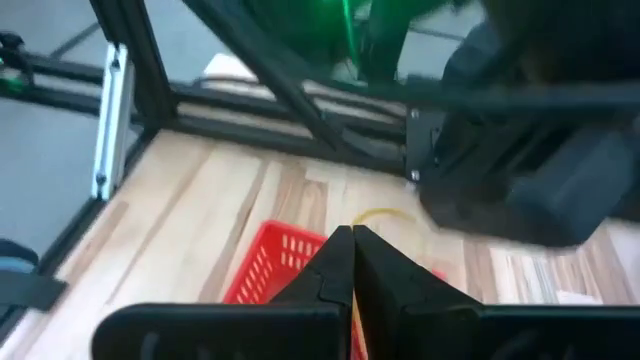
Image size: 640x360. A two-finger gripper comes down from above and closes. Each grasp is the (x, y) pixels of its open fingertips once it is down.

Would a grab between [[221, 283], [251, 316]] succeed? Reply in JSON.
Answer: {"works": true}

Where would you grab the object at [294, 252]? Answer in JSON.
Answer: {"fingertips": [[246, 224], [287, 286]]}

